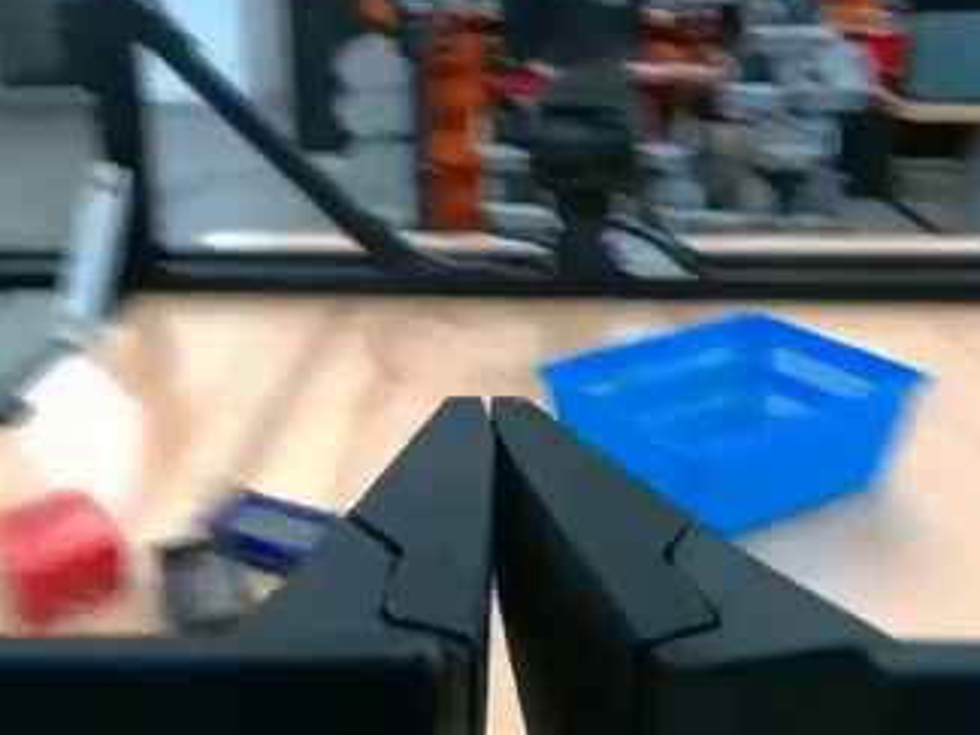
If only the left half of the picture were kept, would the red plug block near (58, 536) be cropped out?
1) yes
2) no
2) no

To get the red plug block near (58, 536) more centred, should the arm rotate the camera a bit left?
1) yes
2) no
1) yes

